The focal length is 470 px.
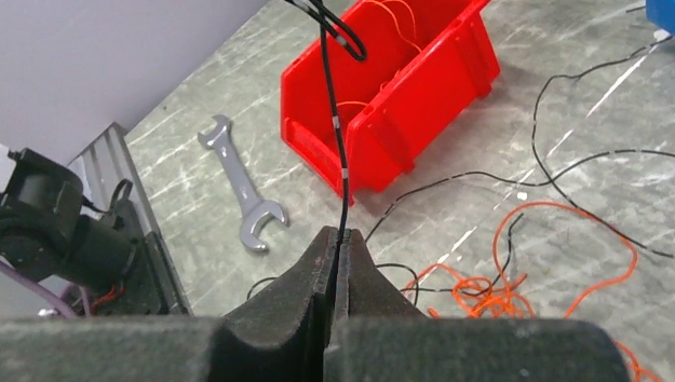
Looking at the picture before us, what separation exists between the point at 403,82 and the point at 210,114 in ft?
1.119

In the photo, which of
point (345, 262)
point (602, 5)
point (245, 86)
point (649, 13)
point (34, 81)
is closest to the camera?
point (345, 262)

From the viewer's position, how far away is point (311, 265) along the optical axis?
10.8 cm

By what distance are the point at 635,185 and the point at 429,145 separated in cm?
15.4

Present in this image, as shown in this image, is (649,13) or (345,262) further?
(649,13)

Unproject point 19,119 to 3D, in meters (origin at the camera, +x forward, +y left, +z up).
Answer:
(0.648, 0.430, 0.098)

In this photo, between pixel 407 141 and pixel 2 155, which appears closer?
pixel 407 141

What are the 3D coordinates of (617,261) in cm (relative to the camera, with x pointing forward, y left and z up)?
(26.5, -16.3, -4.1)

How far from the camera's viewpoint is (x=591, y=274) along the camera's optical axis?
26.9 centimetres

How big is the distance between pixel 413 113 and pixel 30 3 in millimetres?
527

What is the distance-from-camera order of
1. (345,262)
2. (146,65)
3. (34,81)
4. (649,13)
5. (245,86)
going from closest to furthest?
(345,262)
(649,13)
(245,86)
(34,81)
(146,65)

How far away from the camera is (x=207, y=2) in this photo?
27.09 inches

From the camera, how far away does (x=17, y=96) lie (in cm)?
63.3

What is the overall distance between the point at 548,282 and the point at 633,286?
1.78 inches

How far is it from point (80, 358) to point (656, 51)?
0.397 meters

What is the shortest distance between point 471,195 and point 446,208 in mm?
20

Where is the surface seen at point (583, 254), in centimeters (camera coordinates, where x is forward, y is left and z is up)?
(27.8, -15.0, -3.8)

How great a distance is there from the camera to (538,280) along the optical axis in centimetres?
28.3

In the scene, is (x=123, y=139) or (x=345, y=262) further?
(x=123, y=139)

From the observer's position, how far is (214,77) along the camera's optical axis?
2.104 ft

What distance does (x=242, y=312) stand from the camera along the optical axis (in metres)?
0.083

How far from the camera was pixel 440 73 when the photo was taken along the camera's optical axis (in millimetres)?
340

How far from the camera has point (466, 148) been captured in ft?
1.196
